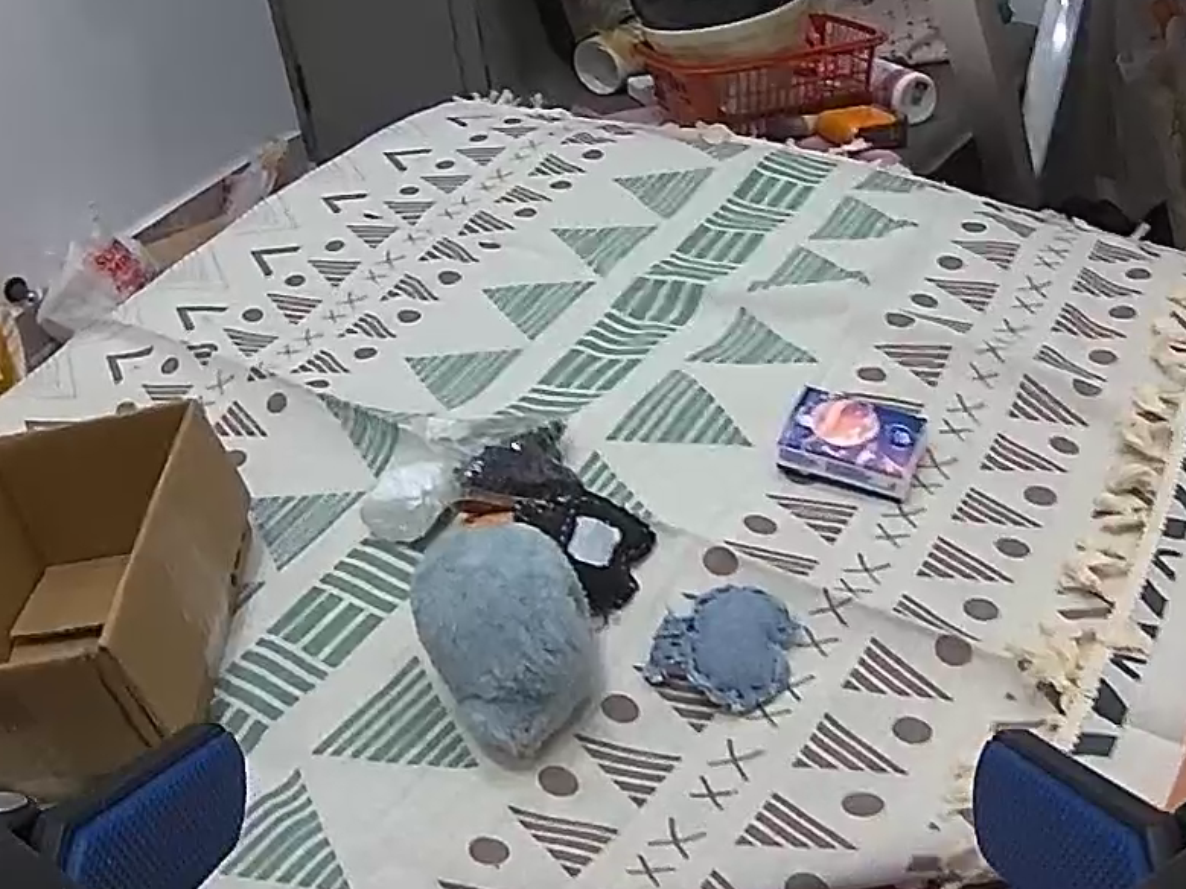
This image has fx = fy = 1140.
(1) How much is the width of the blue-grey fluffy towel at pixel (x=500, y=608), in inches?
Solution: 2.8
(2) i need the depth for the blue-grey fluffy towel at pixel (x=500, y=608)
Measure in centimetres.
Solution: 46.4
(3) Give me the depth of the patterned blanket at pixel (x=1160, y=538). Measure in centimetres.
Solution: 52.5
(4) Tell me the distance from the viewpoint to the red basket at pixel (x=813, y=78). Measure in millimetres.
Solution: 932
